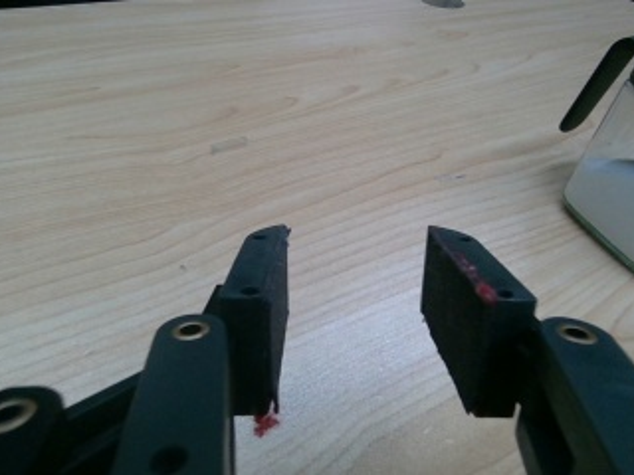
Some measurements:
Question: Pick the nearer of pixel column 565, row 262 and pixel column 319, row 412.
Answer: Pixel column 319, row 412.

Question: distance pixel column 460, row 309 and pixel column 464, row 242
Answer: 1.8 centimeters.

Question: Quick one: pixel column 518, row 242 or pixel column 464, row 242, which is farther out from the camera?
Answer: Pixel column 518, row 242.

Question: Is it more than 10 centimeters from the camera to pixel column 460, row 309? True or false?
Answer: False.

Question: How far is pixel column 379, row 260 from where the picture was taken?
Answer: 18.9 centimeters.

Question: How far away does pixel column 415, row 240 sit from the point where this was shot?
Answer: 20.0 centimeters.

